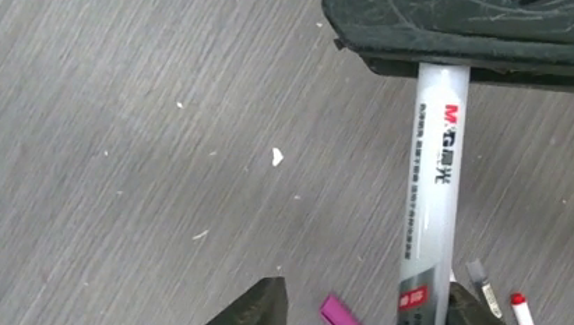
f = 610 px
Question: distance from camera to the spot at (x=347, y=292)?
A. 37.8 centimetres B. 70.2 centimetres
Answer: A.

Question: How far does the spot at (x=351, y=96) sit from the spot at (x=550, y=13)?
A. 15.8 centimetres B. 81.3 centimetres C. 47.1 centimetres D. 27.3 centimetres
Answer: D.

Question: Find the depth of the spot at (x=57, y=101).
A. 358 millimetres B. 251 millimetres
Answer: A.

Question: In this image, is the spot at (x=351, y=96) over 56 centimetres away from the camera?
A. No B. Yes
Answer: A.

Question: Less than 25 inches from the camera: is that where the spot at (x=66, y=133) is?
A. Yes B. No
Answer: A.

